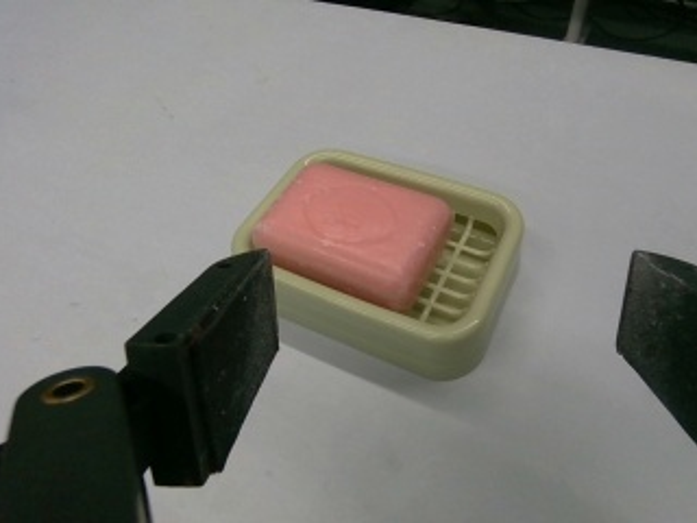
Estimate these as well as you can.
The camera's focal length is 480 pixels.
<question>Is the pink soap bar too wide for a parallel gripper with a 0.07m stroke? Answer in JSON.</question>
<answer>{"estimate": false}</answer>
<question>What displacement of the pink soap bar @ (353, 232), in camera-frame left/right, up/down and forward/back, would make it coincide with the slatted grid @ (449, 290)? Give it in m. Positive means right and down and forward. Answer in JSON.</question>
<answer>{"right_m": 0.042, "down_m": 0.026, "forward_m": 0.012}</answer>
